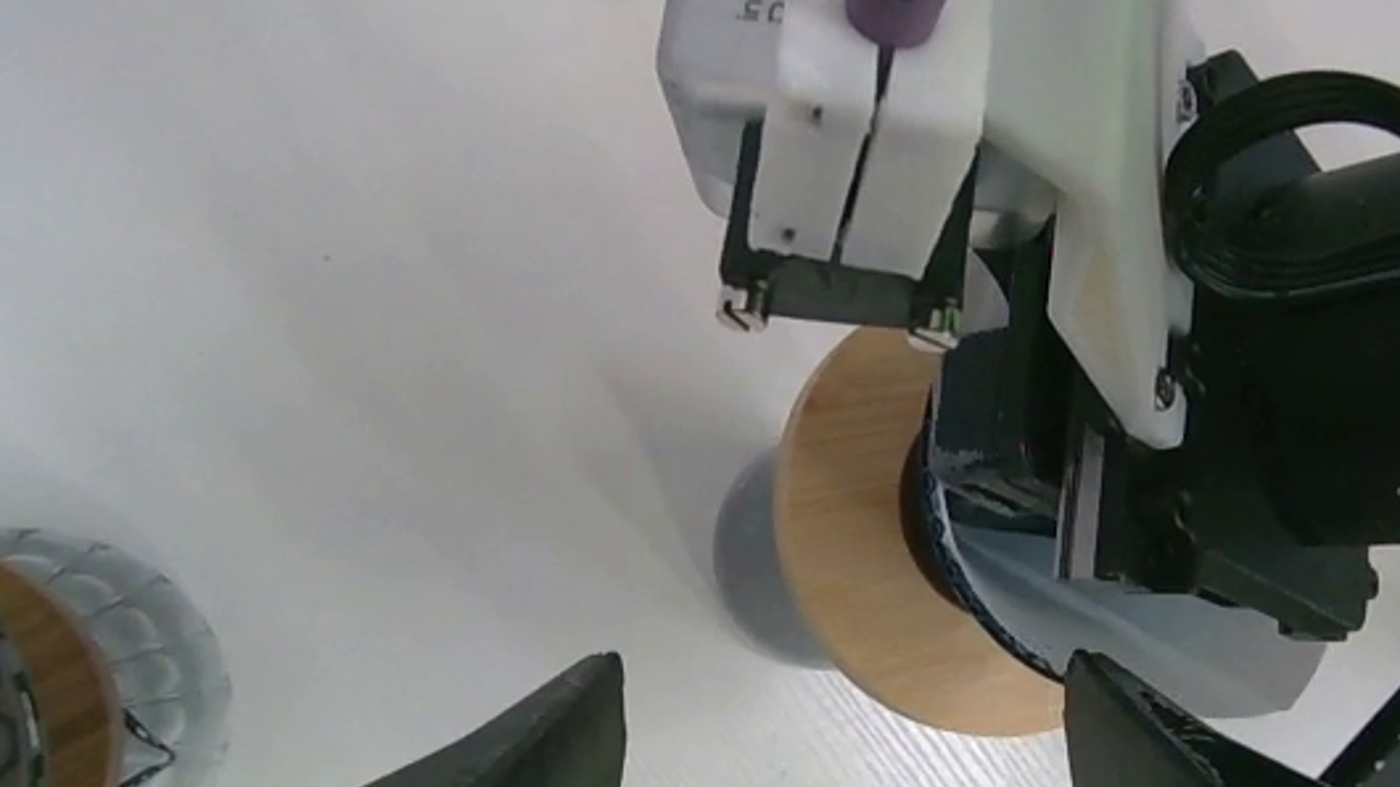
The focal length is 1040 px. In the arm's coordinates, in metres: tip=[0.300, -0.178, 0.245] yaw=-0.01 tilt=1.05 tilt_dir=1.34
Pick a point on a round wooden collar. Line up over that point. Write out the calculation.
Round wooden collar: pixel (894, 635)
Going straight down, the gripper lands at: (615, 678)
Gap right in the picture ≈ 0.049 m
Gap up in the picture ≈ 0.010 m
Picture right, in the arm's axes = (cos(yaw), sin(yaw)) = (cos(-0.01), sin(-0.01)) = (1.000, -0.010)
Picture up, in the arm's axes = (-sin(yaw), cos(yaw)) = (0.010, 1.000)
Move = gap right · picture right + gap up · picture up = 0.049 · (1.000, -0.010) + 0.010 · (0.010, 1.000) = (0.049, 0.010) m
New position = tip + move = (0.300, -0.178) + (0.049, 0.010) = (0.349, -0.168) m
Distance to move = √(0.049² + 0.010²) = 0.050 m
Lined up before the move (within 0.02 m)? 0.050 ≥ 0.02, so no
